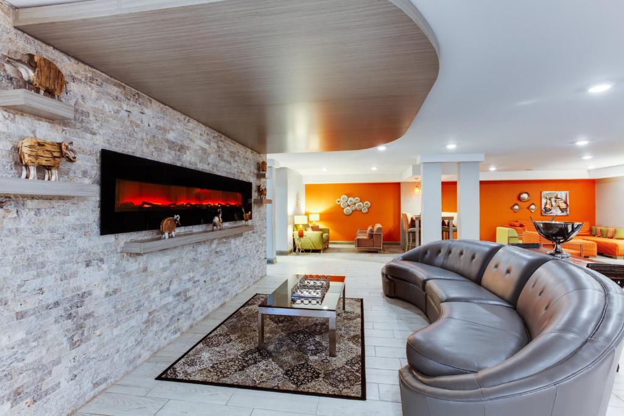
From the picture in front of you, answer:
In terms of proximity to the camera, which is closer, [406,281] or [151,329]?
[151,329]

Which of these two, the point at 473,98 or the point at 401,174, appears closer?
the point at 473,98

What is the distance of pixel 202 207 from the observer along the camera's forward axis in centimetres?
366

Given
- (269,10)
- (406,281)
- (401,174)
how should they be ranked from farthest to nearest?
(401,174), (406,281), (269,10)

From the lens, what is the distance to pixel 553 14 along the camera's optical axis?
175 cm

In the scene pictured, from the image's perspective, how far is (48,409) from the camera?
191cm

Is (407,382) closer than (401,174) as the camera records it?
Yes

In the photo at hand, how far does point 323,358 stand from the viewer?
2729 mm

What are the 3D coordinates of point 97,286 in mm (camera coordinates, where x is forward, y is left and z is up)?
(2244, 1565, -574)

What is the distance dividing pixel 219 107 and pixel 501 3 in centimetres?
240

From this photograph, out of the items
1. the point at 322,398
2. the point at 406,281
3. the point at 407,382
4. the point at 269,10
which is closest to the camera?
the point at 269,10

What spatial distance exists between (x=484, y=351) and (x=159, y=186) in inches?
115

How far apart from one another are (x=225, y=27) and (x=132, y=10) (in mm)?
441

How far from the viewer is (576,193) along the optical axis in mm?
10055

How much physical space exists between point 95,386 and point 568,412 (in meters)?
2.86

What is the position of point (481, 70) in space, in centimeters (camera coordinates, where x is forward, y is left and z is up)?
(251, -139, 112)

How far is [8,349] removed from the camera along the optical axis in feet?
5.57

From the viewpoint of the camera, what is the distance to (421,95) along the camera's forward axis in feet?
8.94

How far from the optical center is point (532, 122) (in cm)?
410

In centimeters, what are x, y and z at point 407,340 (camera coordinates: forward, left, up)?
(205, -64, -89)

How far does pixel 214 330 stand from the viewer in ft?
10.9

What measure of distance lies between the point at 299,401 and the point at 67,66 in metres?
2.76

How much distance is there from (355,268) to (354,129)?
12.2ft
